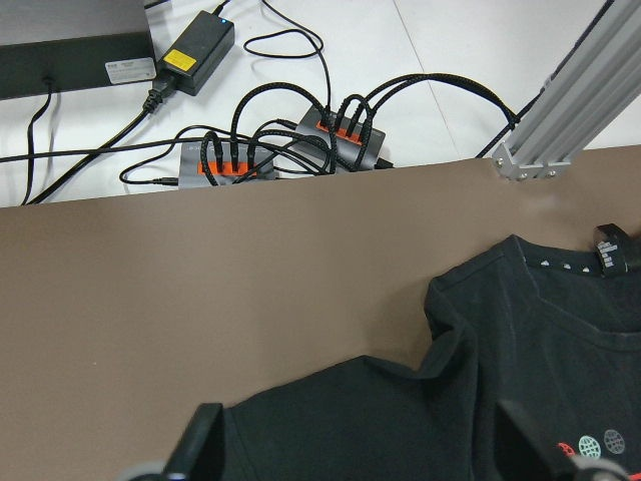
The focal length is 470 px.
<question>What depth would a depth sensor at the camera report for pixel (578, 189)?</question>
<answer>0.471 metres</answer>
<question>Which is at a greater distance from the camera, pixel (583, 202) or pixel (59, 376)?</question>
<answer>pixel (583, 202)</answer>
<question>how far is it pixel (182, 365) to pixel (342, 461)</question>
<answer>0.127 metres</answer>
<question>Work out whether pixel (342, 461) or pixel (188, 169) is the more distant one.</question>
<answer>pixel (188, 169)</answer>
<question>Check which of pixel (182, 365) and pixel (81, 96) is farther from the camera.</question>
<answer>pixel (81, 96)</answer>
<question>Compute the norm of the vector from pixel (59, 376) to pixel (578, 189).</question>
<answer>0.485 metres</answer>
